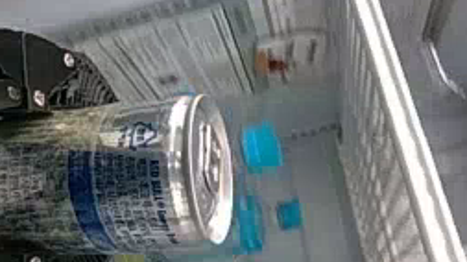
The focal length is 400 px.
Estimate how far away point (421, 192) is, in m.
0.198
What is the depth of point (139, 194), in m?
0.124
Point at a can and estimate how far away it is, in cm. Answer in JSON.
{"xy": [102, 179], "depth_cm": 12.5}
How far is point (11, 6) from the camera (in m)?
0.306
